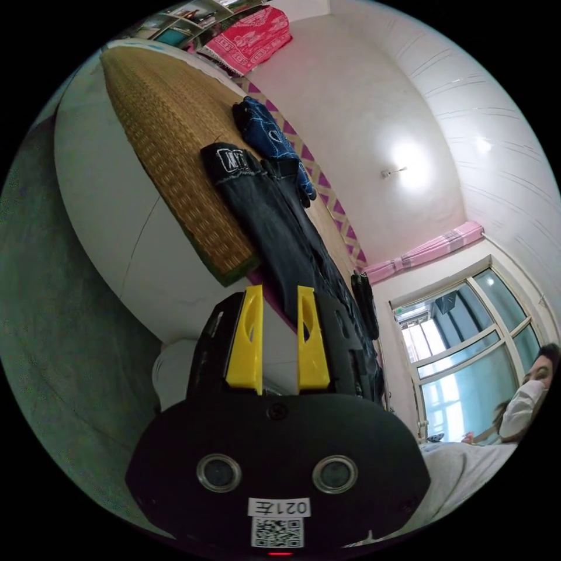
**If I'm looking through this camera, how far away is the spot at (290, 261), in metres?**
0.269 metres

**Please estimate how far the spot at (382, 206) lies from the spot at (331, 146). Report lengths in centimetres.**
106.3 centimetres

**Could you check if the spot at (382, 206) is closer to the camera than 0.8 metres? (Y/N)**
N

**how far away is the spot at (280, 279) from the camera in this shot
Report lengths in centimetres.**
23.0 centimetres

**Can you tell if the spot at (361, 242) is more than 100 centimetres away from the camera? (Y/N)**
Y

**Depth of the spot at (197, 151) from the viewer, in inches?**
5.5 inches

